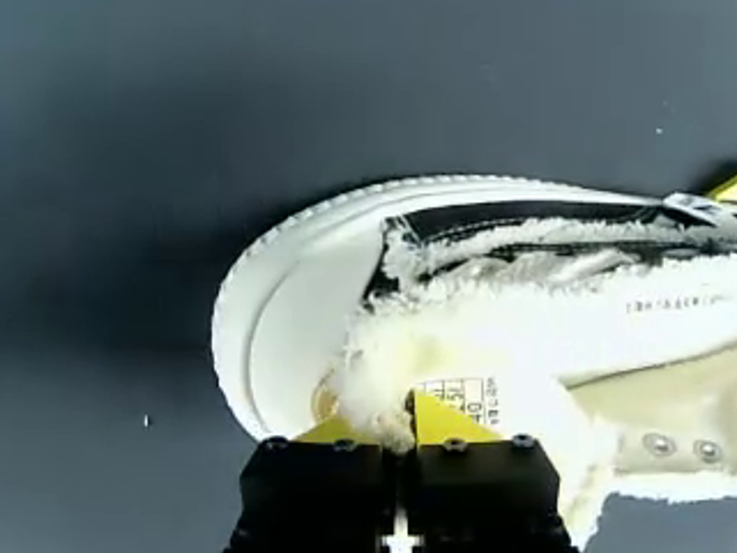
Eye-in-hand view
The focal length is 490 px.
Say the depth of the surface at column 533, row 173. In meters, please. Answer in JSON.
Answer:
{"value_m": 0.186}
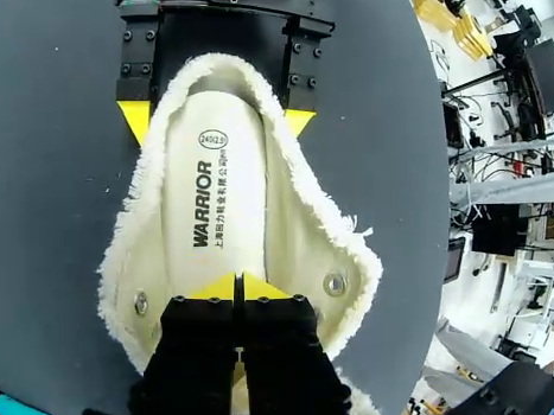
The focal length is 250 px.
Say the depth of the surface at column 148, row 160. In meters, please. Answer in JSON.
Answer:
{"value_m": 0.100}
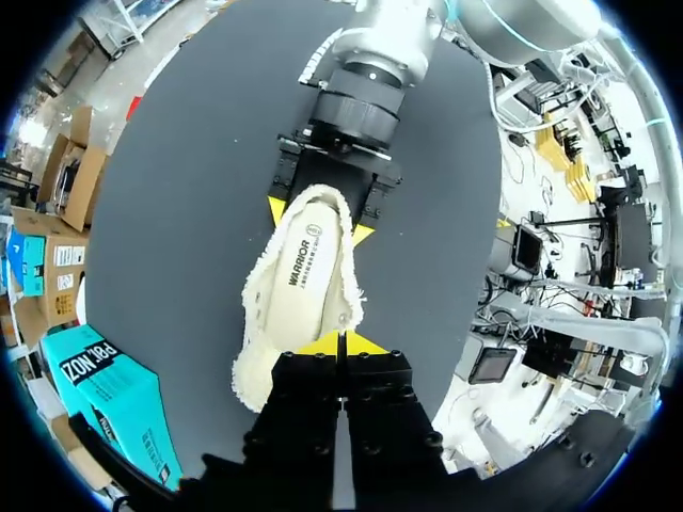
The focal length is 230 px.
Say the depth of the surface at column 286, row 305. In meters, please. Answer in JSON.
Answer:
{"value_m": 0.246}
